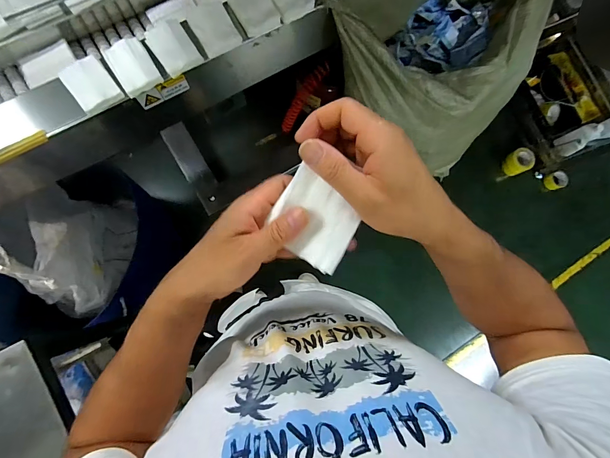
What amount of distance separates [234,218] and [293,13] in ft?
1.87

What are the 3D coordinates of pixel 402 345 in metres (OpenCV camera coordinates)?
(0.094, 0.113, 0.307)

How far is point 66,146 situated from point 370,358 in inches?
48.55

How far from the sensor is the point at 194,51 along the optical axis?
0.61 m

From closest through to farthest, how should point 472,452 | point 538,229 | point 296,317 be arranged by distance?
point 472,452 → point 296,317 → point 538,229

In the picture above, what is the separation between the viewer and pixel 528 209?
5.340ft

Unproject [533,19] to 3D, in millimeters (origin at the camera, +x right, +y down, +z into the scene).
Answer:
(620, -567, 861)

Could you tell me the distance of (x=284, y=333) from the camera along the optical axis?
34.6 cm

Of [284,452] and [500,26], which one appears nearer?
[284,452]

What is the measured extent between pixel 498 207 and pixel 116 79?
1785 millimetres

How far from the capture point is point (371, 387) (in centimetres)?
24.8

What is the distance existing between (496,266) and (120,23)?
0.84 m

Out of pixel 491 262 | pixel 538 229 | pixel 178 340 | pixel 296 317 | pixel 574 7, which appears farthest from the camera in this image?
pixel 538 229

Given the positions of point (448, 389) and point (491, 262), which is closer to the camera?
point (448, 389)

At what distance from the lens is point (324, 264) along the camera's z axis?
296 millimetres

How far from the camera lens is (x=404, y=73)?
84.1 centimetres

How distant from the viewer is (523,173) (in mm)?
1606

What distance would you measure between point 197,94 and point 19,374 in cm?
121.8

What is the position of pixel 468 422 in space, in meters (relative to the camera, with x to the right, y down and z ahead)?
(0.116, 0.137, 0.225)

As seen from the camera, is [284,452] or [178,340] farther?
[178,340]

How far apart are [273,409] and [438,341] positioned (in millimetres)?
1404

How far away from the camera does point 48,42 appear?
0.64 m

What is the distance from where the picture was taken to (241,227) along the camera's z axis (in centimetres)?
27.8
